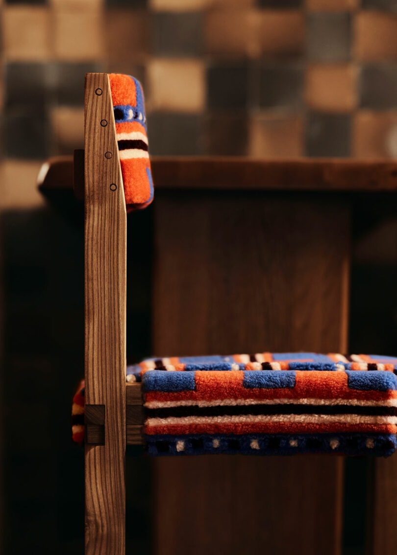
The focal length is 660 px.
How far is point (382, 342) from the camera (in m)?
1.283
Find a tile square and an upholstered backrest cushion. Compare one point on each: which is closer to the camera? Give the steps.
Tile square: pixel (176, 85), depth: about 125.2 cm
Upholstered backrest cushion: pixel (132, 140), depth: about 71.7 cm
Comparison: 71.7 < 125.2
Closer to the camera: upholstered backrest cushion
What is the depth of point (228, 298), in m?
0.947
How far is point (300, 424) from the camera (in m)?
0.724
